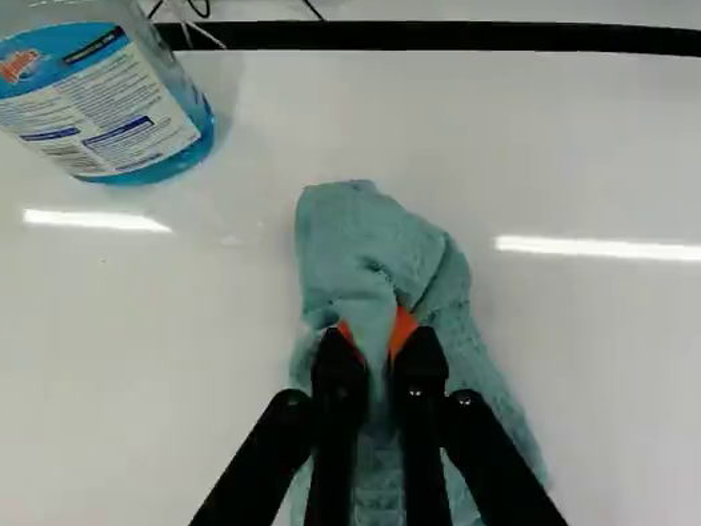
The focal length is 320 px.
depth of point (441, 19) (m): 0.278
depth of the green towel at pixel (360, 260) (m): 0.147
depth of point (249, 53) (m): 0.292
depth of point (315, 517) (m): 0.087
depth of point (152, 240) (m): 0.251
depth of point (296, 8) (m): 0.293
